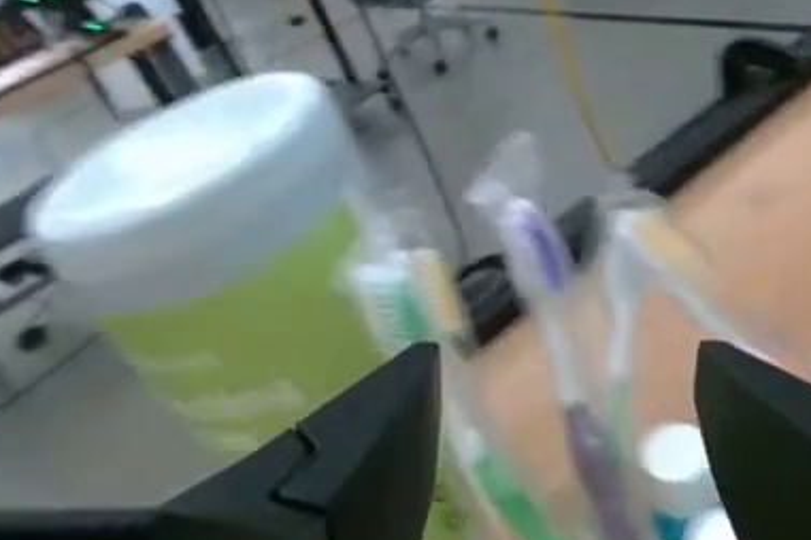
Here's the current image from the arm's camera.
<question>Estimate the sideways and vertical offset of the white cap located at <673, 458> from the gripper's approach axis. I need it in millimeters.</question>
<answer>42 millimetres right / 77 millimetres down</answer>
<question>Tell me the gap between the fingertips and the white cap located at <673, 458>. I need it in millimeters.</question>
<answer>118 millimetres</answer>
